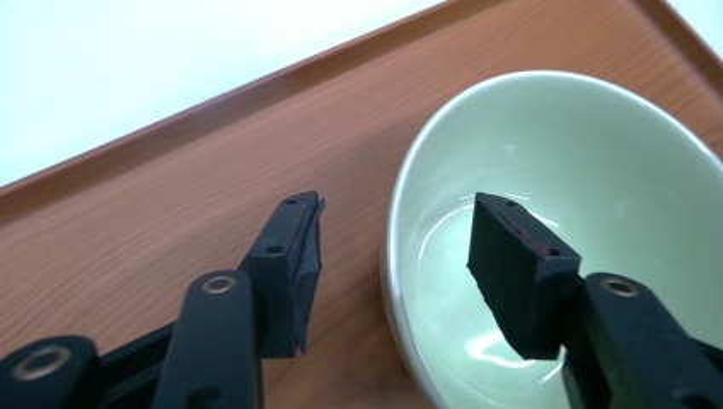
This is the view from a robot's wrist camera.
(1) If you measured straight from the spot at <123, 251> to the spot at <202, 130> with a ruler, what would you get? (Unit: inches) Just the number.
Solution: 2.2
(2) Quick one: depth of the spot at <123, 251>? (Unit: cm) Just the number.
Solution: 13.3
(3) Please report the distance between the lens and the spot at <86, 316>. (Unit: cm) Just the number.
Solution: 12.5
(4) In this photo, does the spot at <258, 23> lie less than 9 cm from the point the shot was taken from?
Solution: No.
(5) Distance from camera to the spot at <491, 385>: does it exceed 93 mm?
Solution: Yes.
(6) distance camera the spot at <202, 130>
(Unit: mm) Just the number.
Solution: 151
